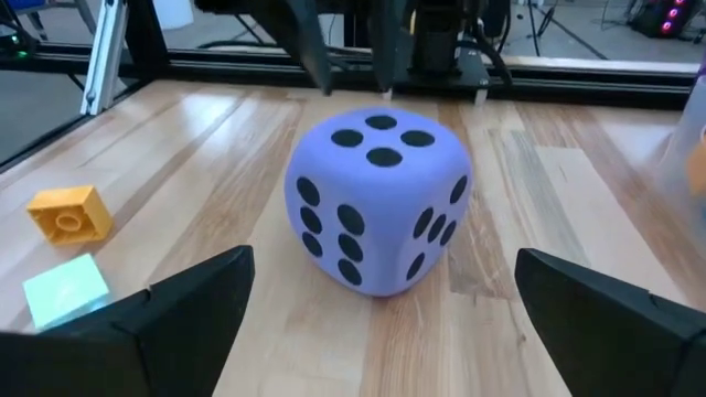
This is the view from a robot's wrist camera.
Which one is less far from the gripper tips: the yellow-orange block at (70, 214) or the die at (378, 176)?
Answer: the die
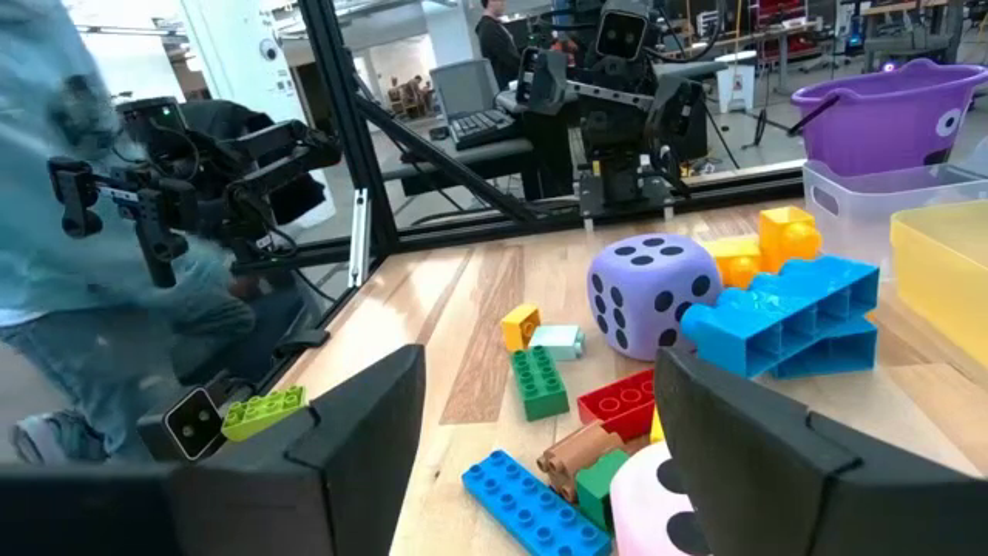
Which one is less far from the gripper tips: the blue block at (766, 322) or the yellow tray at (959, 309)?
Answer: the blue block
